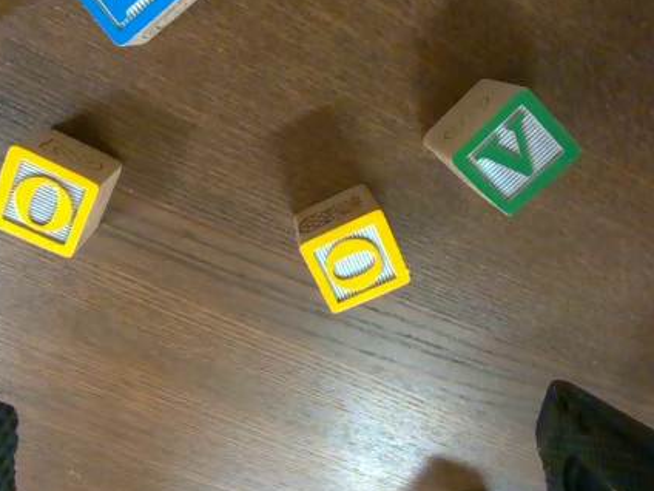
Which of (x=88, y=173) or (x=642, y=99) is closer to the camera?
(x=88, y=173)

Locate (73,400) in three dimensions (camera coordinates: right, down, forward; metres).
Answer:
(-0.119, 0.073, 0.221)

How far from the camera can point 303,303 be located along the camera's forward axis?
21.3 cm

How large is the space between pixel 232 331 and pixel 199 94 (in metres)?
0.10

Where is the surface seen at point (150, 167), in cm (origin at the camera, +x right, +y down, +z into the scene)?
(-6.7, -3.0, 18.3)

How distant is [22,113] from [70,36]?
3.4cm

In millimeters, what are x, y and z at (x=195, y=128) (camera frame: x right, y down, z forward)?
(-49, -43, 180)

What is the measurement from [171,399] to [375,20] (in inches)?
7.08

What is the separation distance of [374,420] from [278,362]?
57 millimetres

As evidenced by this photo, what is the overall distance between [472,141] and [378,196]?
0.151 ft

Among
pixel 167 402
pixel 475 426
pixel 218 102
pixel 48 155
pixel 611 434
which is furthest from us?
pixel 475 426

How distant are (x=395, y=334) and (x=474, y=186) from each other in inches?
3.23

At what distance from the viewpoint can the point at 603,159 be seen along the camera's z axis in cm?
20.2

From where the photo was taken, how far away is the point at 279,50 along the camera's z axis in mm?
173

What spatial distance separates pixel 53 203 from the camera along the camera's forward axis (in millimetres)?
154

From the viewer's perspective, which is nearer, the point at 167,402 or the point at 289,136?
the point at 289,136

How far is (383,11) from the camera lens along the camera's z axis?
0.17m

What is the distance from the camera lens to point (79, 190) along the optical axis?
0.15m

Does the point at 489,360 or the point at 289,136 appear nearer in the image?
the point at 289,136

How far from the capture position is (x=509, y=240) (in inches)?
8.31

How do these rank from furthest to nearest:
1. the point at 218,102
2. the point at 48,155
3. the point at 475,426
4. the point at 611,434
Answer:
the point at 475,426, the point at 218,102, the point at 48,155, the point at 611,434

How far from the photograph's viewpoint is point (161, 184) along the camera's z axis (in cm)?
18.6

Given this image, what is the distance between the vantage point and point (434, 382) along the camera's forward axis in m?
0.24
